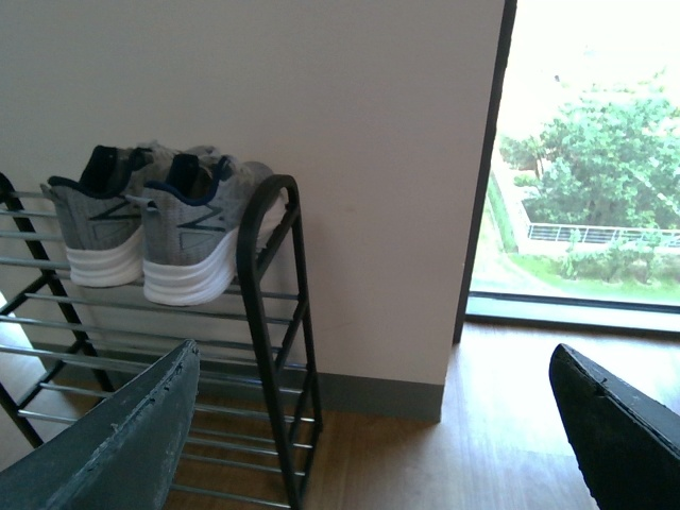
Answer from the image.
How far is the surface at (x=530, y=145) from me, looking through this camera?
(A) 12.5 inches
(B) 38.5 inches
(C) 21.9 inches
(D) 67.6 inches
(B)
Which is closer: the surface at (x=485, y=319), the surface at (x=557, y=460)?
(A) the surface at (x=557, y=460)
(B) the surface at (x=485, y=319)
(A)
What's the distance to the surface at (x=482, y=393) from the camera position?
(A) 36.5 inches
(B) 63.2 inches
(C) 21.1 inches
(A)
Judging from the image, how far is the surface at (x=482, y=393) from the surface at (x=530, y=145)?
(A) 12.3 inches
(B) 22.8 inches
(B)
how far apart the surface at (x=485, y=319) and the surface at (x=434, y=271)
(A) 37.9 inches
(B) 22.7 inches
(B)
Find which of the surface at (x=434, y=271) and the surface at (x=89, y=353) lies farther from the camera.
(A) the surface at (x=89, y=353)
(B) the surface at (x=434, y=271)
(A)
